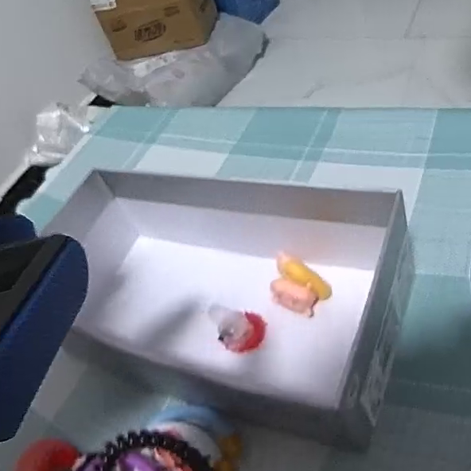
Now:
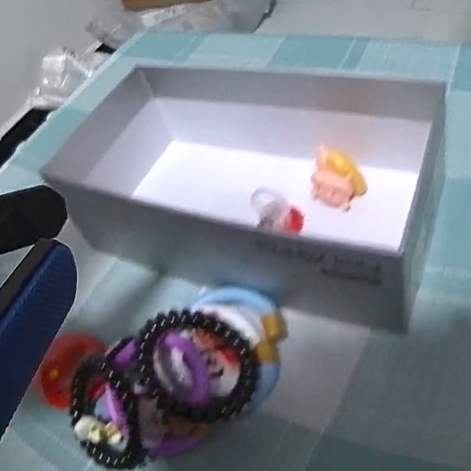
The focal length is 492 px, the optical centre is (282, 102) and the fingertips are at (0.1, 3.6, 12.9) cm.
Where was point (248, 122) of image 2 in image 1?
[209, 224]
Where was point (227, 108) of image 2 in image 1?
[187, 210]
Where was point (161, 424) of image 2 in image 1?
out of view
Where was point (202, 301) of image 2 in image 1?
[162, 419]
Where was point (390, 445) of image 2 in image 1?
out of view
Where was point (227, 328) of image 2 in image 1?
[185, 447]
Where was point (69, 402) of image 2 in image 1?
out of view
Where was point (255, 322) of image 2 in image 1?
[212, 442]
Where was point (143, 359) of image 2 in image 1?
out of view
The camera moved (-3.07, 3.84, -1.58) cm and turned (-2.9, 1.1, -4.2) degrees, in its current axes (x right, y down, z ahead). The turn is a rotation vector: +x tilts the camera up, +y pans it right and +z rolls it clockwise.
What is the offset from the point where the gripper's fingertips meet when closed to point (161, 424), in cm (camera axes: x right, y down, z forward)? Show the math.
In image 1: out of view, so can't triangulate
Depth ~ 15.1 cm
Right of the camera ~ -4.5 cm
Down from the camera ~ 12.0 cm
From the fingertips = (right, down, depth) - fingertips = (-4.5, 12.0, 15.1) - (0.1, 3.6, 12.9) = (-4.6, 8.4, 2.2) cm
Between the fingers? no
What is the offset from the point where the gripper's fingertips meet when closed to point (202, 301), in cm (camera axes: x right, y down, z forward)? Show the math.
In image 1: (162, 419)
Lens distortion: too large to triangulate
Depth ~ 20.3 cm
Right of the camera ~ -3.5 cm
Down from the camera ~ 8.8 cm
From the fingertips = (right, down, depth) - fingertips = (-3.5, 8.8, 20.3) - (0.1, 3.6, 12.9) = (-3.6, 5.2, 7.4) cm
Between the fingers? no
